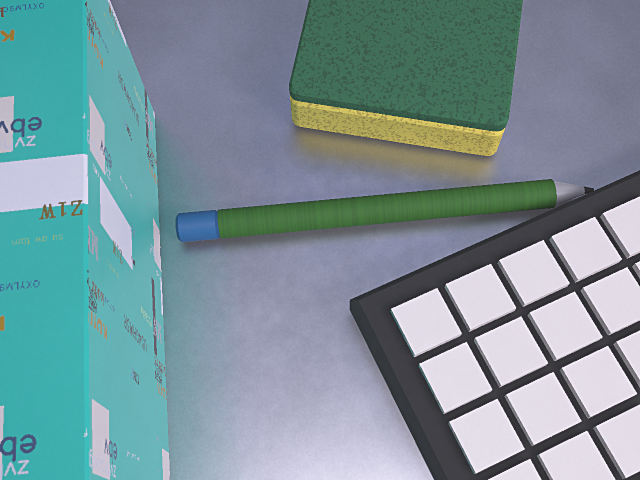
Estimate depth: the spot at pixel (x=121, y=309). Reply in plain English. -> 8.2 in or so.
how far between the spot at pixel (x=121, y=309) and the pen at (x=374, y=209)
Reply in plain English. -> Approximately 3.8 in.
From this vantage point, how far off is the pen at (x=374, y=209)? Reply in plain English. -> Estimated at 10.7 in.
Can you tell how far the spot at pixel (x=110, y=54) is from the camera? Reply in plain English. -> The camera is 9.1 in from the spot at pixel (x=110, y=54).
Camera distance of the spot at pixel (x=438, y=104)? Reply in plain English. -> Maybe 10.6 in.
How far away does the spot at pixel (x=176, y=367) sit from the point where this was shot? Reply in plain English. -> About 10.4 in.
